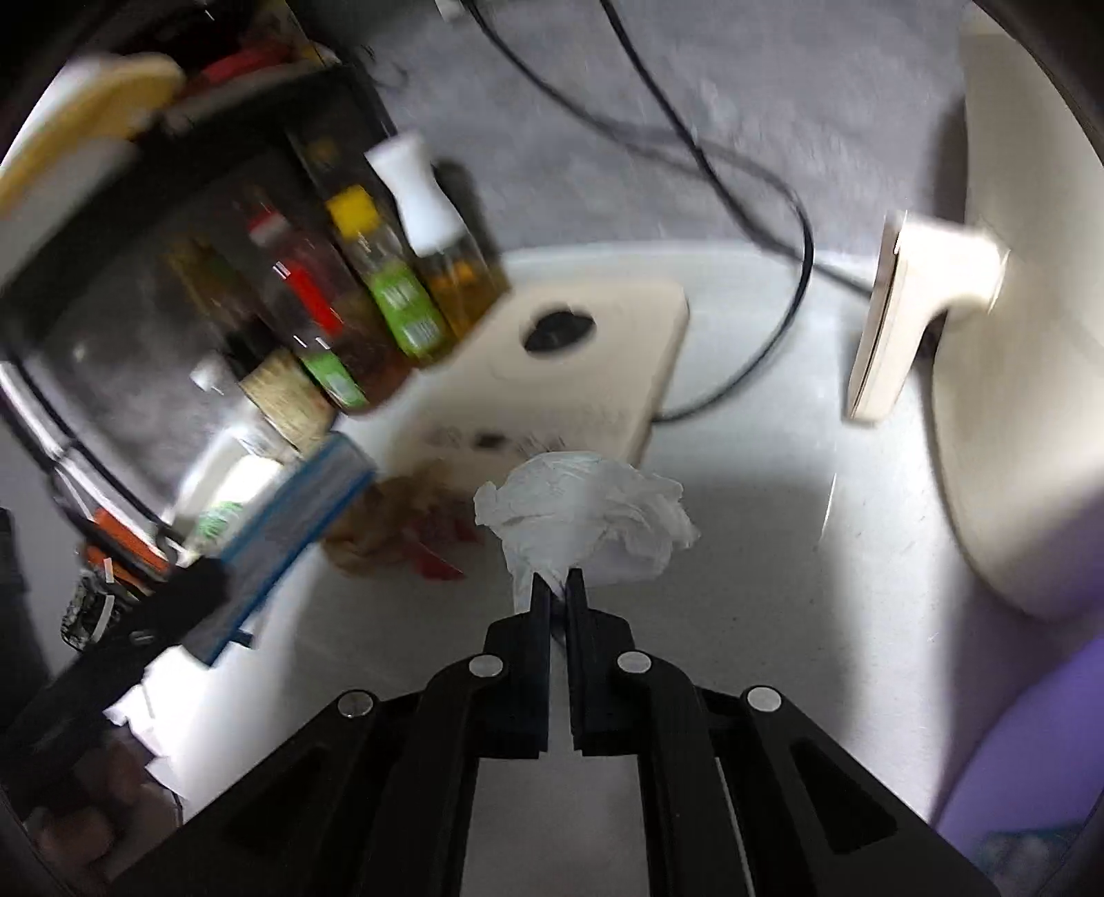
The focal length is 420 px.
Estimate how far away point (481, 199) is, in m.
0.336
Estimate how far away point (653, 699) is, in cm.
6.5
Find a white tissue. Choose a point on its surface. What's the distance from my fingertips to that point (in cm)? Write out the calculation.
Where the fingertips would meet: pixel (555, 588), depth ~ 12.9 cm
White tissue: pixel (561, 512), depth ~ 12.8 cm
Ahead = object depth - fingertip depth = 12.8 - 12.9 = -0.1 cm
Right of the fingertips ~ 0.2 cm
Down from the fingertips ~ -2.4 cm
Straight-line distance = sqrt(ahead**2 + right**2 + down**2) = sqrt((-0.1)**2 + 0.2**2 + (-2.4)**2) = 2.4 cm
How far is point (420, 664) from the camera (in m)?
0.204
